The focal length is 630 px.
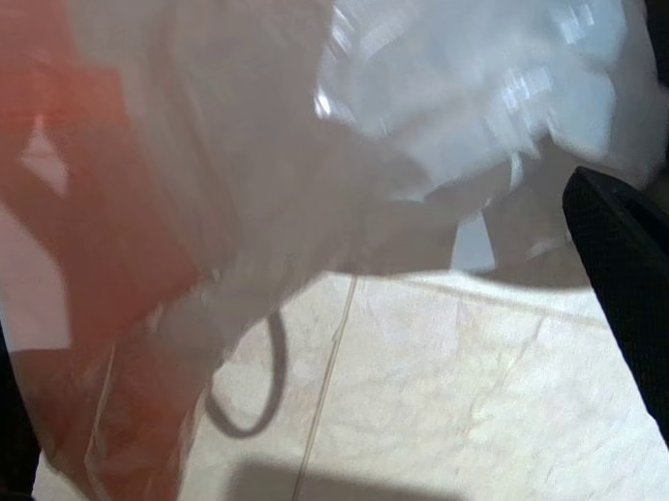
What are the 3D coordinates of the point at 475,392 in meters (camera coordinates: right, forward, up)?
(0.085, 0.400, -0.086)

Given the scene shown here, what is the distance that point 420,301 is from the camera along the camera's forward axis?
0.379 metres

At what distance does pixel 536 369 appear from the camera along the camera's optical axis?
15.70 inches

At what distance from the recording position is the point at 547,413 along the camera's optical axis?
0.408m

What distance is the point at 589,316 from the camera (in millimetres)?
392

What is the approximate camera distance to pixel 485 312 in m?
0.385

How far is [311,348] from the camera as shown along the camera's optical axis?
1.257ft

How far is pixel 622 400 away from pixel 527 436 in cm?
6.2

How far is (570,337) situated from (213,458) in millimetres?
232

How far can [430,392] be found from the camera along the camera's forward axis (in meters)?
0.398

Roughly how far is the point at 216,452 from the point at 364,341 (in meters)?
0.119

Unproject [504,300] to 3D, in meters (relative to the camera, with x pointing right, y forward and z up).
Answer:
(0.098, 0.383, -0.029)

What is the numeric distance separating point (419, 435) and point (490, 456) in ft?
0.157

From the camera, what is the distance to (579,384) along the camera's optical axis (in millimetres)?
404

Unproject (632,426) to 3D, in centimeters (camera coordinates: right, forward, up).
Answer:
(18.4, 41.6, -10.9)

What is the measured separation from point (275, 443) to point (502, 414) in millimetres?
142

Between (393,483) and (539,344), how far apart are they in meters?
0.127

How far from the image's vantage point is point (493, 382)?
15.70 inches
